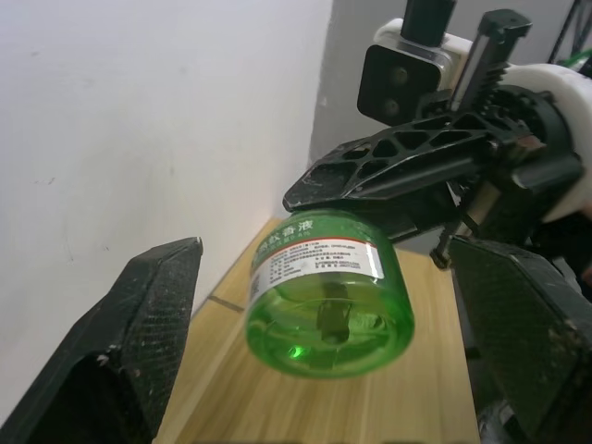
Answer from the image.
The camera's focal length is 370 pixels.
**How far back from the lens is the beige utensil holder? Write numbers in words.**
Not in the image.

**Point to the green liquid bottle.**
[327, 295]

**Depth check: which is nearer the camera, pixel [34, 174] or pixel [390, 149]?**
Pixel [390, 149].

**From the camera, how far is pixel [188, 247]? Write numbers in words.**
Nine centimetres.

